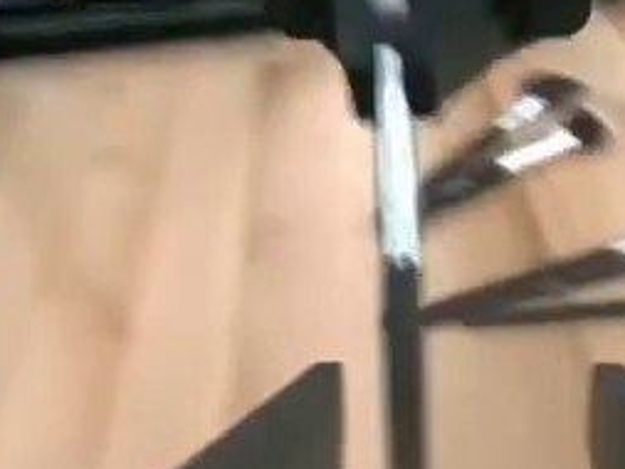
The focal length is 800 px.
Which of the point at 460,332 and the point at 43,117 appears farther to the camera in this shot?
the point at 43,117

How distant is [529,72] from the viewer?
471 millimetres

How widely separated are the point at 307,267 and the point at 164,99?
0.19 meters

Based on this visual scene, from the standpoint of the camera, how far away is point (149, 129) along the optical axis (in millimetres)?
474

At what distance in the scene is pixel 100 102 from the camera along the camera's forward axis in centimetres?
50.8

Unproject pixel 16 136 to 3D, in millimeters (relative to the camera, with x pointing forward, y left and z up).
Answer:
(488, 170, 56)

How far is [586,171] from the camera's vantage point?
0.39m

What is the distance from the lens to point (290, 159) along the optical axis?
1.420 feet

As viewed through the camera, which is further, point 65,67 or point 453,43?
point 65,67

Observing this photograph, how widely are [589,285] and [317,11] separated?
0.20m

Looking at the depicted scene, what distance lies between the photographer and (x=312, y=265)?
1.194ft

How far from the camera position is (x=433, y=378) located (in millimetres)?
303

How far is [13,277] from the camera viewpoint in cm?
38.5

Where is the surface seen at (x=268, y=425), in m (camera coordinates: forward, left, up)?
(0.082, 0.004, -0.020)

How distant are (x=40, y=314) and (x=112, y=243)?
5.0 cm

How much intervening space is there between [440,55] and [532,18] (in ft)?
0.19

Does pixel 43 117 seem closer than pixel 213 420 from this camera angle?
No

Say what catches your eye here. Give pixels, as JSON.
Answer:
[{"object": "thin makeup brush", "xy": [398, 282]}]
